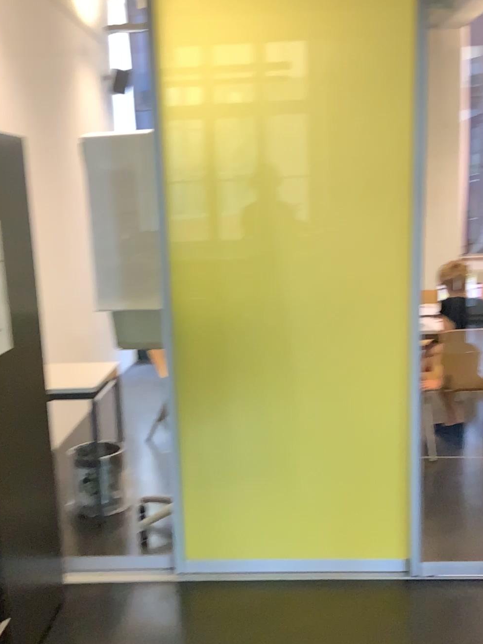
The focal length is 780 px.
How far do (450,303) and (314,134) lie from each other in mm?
1898

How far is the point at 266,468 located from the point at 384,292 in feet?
2.96

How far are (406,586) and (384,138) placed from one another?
1.84 metres

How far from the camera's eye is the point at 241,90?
3094mm

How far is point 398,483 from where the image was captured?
3.30 meters

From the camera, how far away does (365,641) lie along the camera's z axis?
2.85m

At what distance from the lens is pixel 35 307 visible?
3078 mm

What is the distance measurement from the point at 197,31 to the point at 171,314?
1.11 meters

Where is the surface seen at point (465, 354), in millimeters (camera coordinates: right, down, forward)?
(1337, 198, 4670)

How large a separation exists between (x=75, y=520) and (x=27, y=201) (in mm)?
1660

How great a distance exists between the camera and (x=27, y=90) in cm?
456

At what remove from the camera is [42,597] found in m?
3.02

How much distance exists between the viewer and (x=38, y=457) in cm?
303

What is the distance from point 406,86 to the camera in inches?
119

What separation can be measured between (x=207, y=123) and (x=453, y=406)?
101 inches

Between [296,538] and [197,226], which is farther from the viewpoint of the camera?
[296,538]

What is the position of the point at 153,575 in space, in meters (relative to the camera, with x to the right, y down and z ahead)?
(-0.39, 1.11, 3.38)

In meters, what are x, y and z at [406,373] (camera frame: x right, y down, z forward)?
(0.67, 0.21, 3.19)

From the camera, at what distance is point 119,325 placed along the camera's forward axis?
3.87 metres
